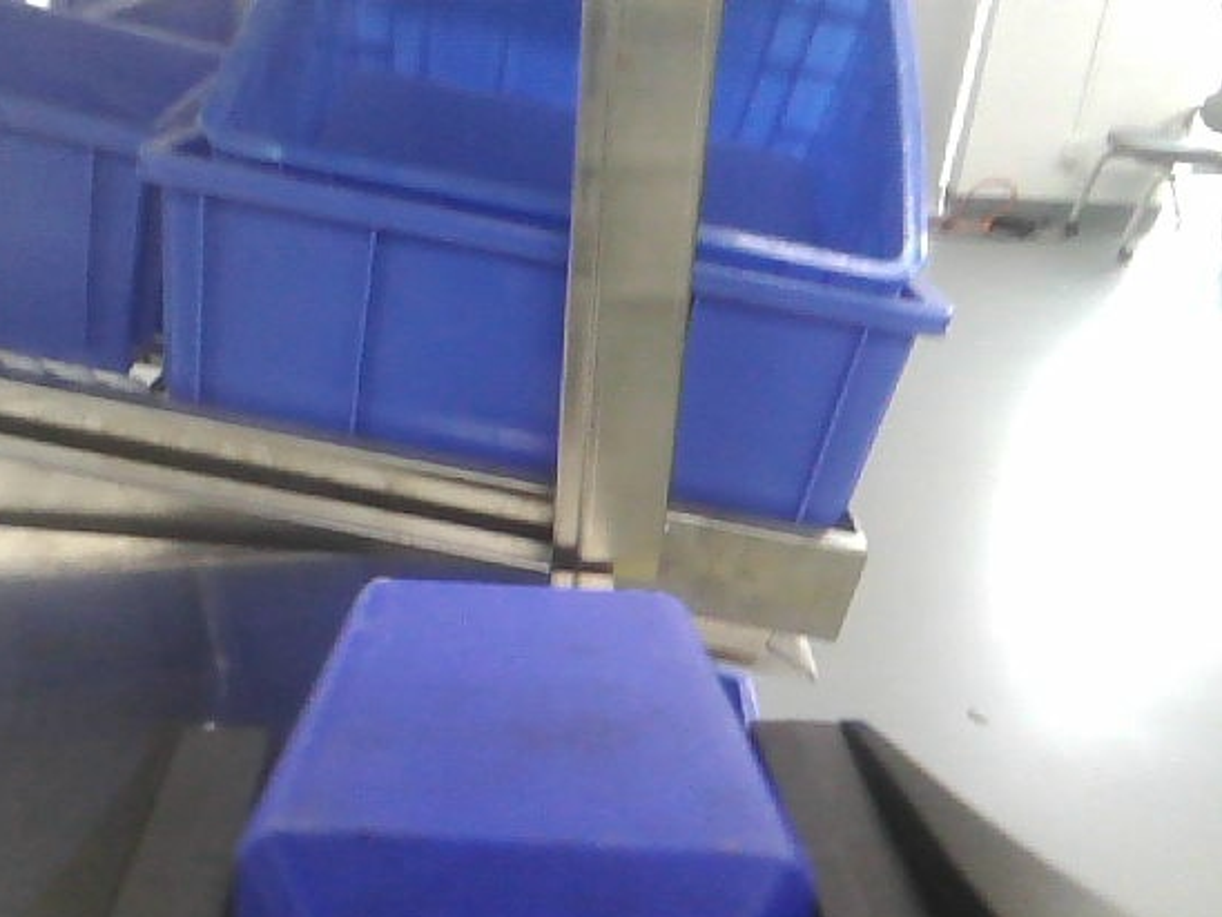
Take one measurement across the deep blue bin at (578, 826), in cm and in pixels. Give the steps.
True size ~ 3.9 cm
Opposite edges: (250, 826), (786, 826)
Apparent size = 786 - 250 = 536 px
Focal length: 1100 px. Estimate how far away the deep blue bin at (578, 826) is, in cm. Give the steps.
Distance = focal length * true size / apparent size = 1100 * 3.9 / 536 = 8.0 cm
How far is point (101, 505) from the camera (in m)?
0.646
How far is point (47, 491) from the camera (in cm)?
64.5
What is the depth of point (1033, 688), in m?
1.710
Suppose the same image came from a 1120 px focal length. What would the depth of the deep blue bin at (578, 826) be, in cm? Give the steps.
Distance = focal length * true size / apparent size = 1120 * 3.9 / 536 = 8.1 cm
